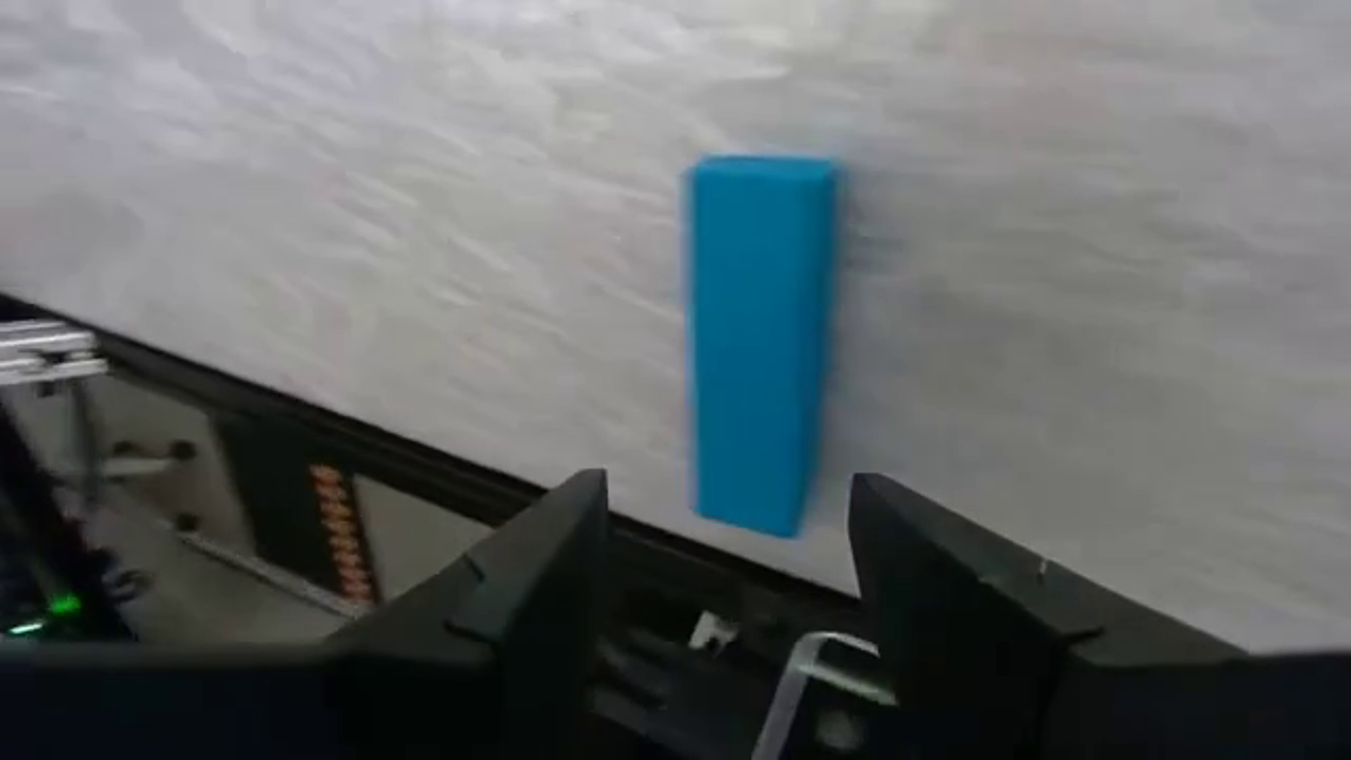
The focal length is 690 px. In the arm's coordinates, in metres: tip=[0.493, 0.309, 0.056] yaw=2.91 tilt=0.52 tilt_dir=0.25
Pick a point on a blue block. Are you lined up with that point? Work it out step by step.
Blue block: pixel (763, 336)
Spot straight below the gripper: (802, 396)
Offset right in the image ~ -0.009 m
Offset up in the image ~ 0.011 m
Image right, in the arm's axes = (cos(yaw), sin(yaw)) = (cos(2.91), sin(2.91)) = (-0.973, 0.230)
Image up, in the arm's axes = (-sin(yaw), cos(yaw)) = (-0.230, -0.973)
Move = offset right * image right + offset up * image up = -0.009 * (-0.973, 0.230) + 0.011 * (-0.230, -0.973) = (0.006, -0.013) m
Goal = tip + move = (0.493, 0.309) + (0.006, -0.013) = (0.499, 0.296) m
Length of the move = sqrt(0.006**2 + (-0.013)**2) = 0.014 m
Lined up (within 0.02 m)? 0.014 < 0.02, so yes
